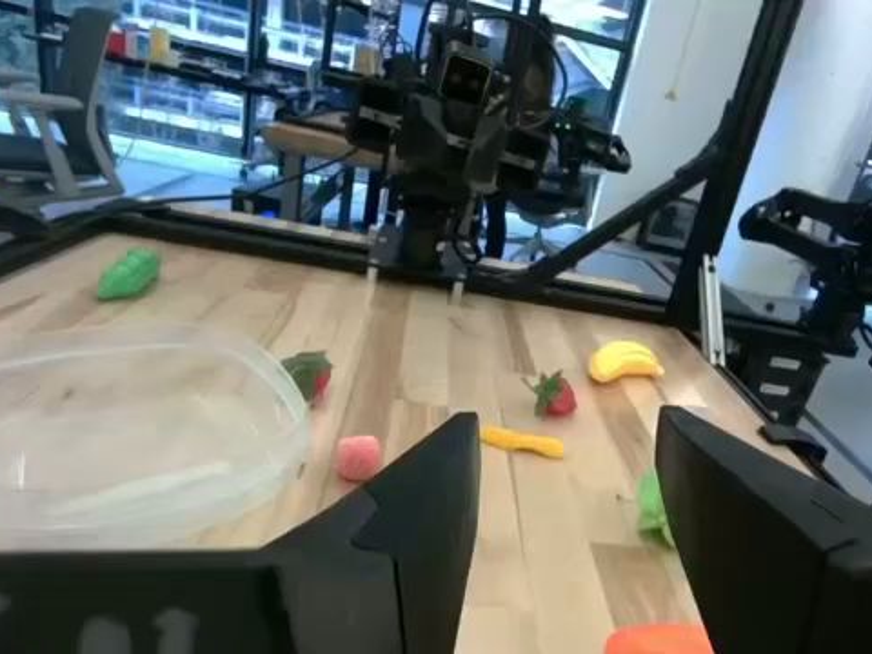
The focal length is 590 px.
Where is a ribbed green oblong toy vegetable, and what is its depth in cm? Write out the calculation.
Pixel: (128, 278)
Endpoints: (104, 273), (158, 273)
Apparent size = 158 - 104 = 54 px
Real size ≈ 4.9 cm
Depth = focal length · real size / apparent size = 590 · 4.9 / 54 = 53.5 cm
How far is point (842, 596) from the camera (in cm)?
5.4
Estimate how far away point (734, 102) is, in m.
0.720
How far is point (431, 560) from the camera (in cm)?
7.1
